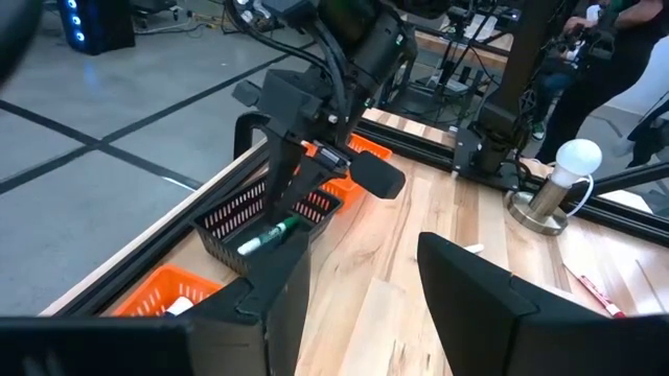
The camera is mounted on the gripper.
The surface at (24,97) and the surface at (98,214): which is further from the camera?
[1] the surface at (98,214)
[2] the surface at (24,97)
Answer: 2
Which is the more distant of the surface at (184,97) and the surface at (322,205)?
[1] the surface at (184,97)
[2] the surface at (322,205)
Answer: 1
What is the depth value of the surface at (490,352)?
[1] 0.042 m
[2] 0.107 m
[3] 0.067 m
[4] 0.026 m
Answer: 3
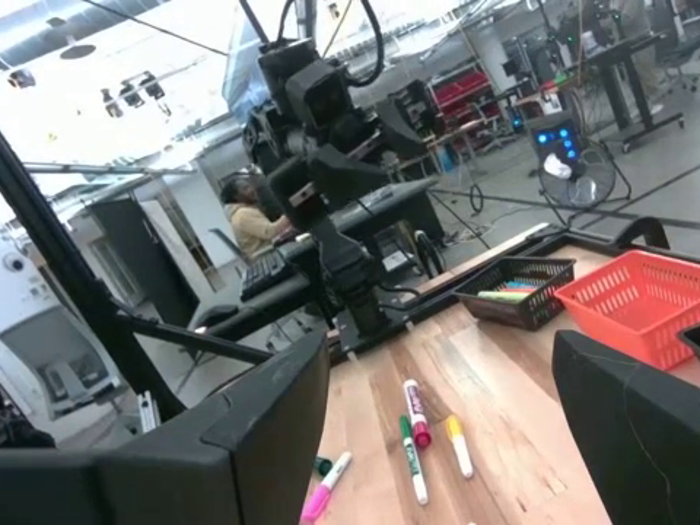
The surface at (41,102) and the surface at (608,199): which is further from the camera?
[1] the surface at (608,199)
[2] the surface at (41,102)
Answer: 2
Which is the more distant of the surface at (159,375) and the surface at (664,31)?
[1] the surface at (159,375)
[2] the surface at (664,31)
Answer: 2
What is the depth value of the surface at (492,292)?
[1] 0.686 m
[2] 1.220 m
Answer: 1
